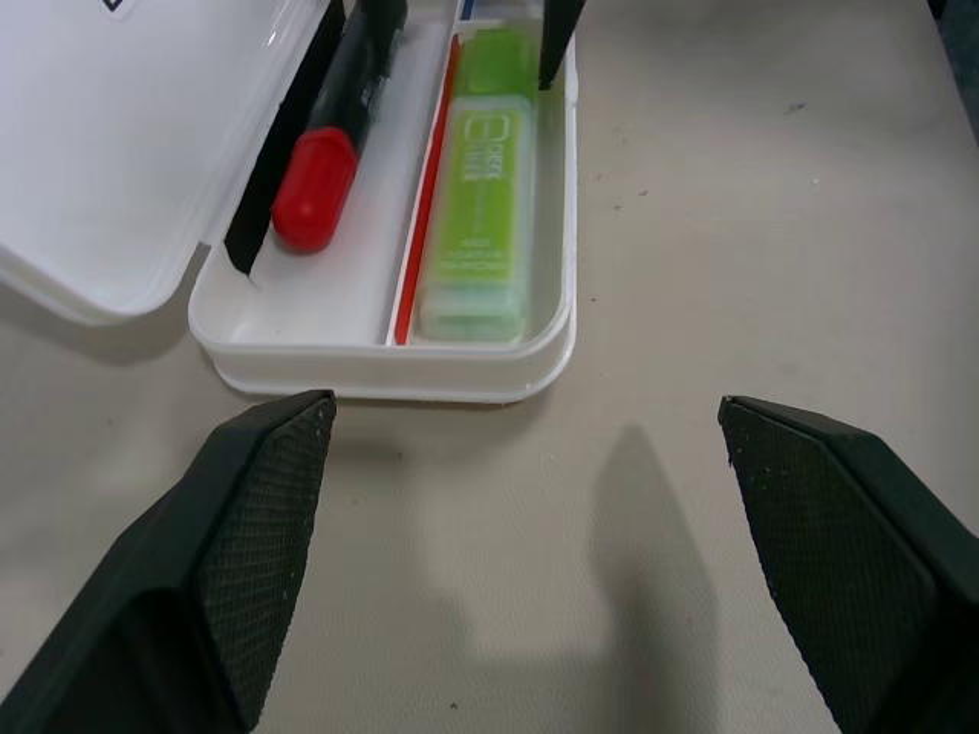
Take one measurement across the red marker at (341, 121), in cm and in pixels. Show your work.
True size ≈ 1.6 cm
Endpoints: (311, 110), (367, 131)
Size in pixels = √((367 - 311)² + (131 - 110)²) = 60 px
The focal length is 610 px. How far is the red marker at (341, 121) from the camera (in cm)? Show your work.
Distance = focal length × true size / size in pixels = 610 × 1.6 / 60 = 16.3 cm
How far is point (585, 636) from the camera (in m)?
0.118
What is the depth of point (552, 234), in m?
0.153
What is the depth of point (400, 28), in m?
0.201
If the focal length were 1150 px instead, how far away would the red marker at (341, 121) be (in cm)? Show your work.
Distance = focal length × true size / size in pixels = 1150 × 1.6 / 60 = 30.7 cm
